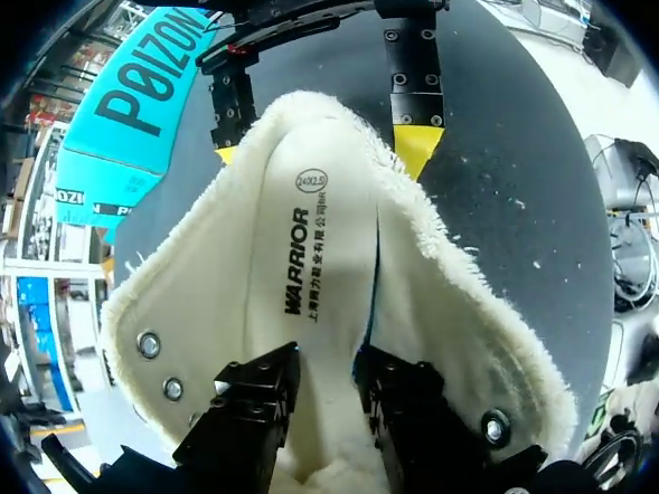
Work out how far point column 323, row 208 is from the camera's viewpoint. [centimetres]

Depth: 10.7 centimetres.

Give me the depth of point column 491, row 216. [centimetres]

The camera is 9.5 centimetres from point column 491, row 216.

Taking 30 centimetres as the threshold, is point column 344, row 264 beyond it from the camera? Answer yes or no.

No.

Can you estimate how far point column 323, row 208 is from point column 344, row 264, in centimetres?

approx 2.7 centimetres

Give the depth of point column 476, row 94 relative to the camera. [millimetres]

About 101 millimetres.

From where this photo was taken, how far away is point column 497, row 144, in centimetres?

Looks like 9.6 centimetres.

